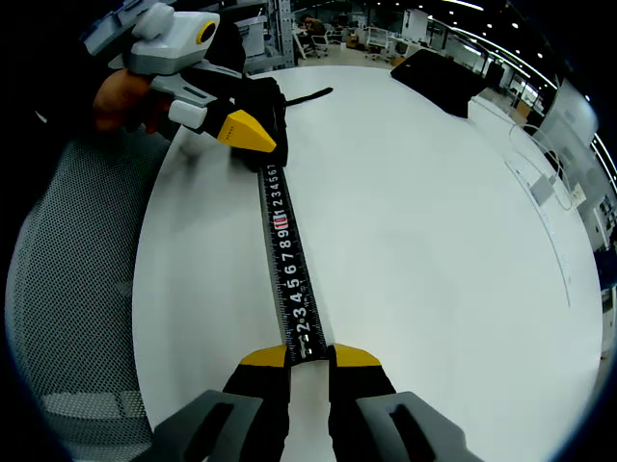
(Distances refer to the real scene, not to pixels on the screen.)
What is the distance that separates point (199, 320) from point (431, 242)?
204 mm

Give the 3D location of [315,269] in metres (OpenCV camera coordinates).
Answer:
(0.005, 0.020, 0.151)

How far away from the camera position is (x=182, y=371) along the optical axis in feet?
0.384

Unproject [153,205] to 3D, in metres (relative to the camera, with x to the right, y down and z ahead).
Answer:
(-0.186, -0.046, 0.190)

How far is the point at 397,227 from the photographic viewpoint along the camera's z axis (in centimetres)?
16.4

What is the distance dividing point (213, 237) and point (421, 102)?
41.2 centimetres

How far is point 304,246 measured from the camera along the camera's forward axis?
16.0cm

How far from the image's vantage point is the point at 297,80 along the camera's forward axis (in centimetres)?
32.3

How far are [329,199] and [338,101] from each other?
0.667 ft

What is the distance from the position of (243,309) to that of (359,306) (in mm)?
84

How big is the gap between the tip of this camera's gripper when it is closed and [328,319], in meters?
0.016

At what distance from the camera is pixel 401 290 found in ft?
0.465

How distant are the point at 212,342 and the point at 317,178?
0.559ft

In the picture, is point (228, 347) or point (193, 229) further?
point (193, 229)

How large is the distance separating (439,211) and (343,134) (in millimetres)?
142

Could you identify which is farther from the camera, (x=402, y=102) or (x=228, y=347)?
(x=402, y=102)

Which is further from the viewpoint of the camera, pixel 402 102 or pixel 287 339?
pixel 402 102

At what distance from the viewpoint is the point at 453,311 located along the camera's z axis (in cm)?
13.0

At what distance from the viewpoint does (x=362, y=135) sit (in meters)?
0.220

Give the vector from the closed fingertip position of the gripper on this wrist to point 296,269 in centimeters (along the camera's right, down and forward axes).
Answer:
(-1.2, -4.5, 0.2)

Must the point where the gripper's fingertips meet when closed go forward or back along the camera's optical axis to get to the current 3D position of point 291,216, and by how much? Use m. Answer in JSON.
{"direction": "forward", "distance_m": 0.033}

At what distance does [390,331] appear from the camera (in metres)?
0.129

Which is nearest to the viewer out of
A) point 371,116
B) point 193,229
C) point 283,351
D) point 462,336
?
point 283,351

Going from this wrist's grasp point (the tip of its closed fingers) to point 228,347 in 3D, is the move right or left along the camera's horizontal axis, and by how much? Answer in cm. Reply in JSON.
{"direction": "left", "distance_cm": 6.3}

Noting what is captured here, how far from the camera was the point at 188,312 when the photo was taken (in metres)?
0.139

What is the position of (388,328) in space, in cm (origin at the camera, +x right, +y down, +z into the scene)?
(5.7, 6.1, 13.0)

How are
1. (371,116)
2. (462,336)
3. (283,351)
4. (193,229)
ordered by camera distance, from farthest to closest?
(371,116)
(193,229)
(462,336)
(283,351)
